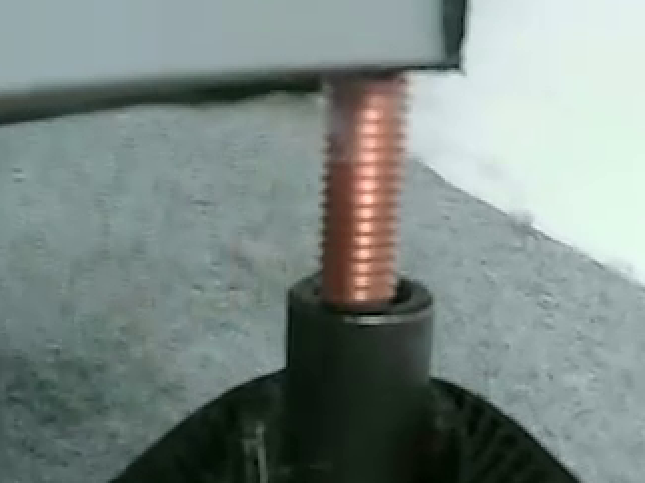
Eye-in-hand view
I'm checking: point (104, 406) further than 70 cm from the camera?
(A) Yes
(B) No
B
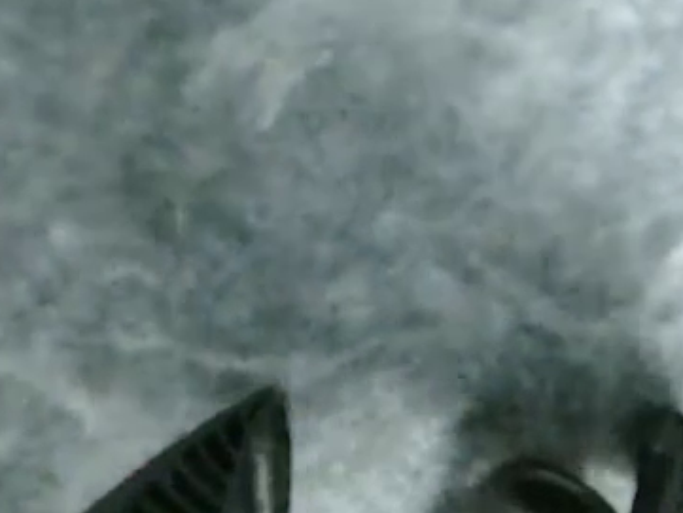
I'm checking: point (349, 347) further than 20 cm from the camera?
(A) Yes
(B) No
B
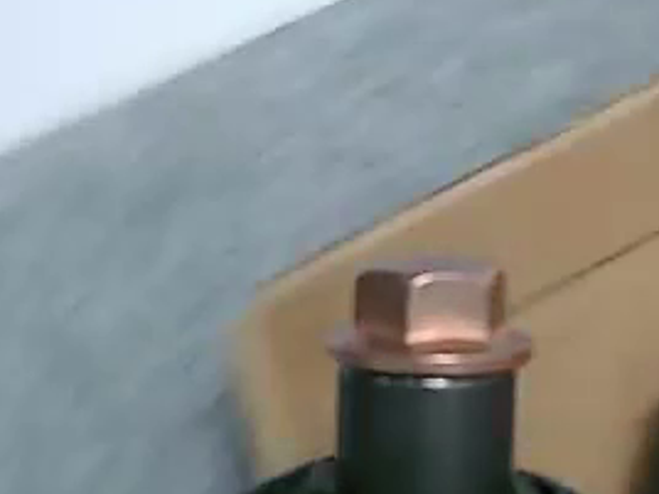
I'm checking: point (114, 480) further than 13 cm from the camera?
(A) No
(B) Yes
B
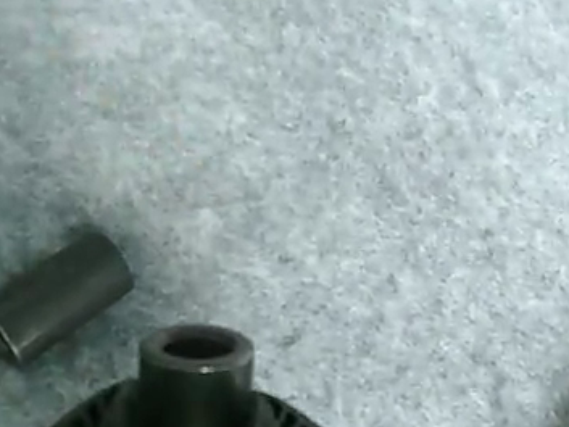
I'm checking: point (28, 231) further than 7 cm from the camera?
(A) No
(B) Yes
B
